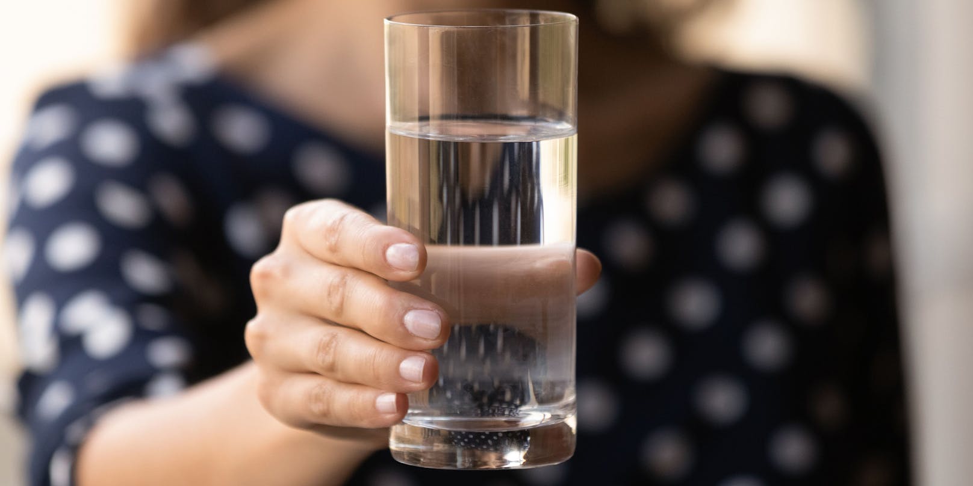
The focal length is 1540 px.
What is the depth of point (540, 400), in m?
0.52
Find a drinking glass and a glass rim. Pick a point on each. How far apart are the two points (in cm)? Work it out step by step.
Drinking glass: pixel (489, 227), depth ≈ 50.9 cm
Glass rim: pixel (480, 11), depth ≈ 52.5 cm
Offset across the image ≈ 7.4 cm
Depth offset = 52.5 - 50.9 = 1.6 cm
Straight-line distance = √(offset across the image² + depth offset²) = √(7.4² + 1.6²) = 7.6 cm
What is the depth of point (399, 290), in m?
0.52
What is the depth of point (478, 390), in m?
0.51
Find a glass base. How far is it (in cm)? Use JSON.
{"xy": [483, 446], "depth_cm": 51.7}
